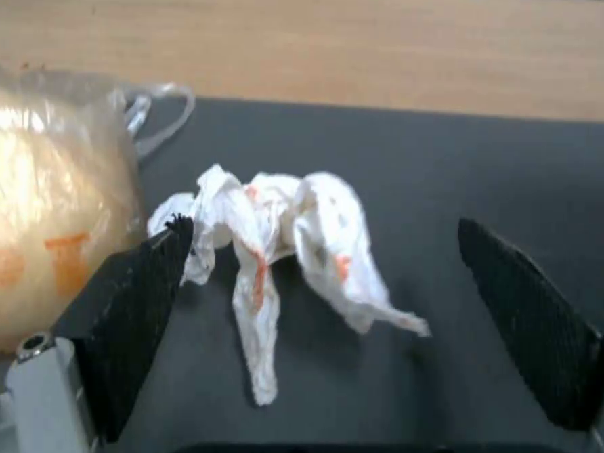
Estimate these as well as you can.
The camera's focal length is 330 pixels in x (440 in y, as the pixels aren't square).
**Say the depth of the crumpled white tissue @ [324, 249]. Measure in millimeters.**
114

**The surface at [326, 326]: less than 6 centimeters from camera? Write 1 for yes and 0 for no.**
0

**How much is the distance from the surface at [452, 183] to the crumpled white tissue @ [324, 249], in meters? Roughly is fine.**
0.12

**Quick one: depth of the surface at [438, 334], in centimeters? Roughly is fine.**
14

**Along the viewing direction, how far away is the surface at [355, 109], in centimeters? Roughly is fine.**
24

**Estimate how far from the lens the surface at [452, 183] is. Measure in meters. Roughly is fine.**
0.20

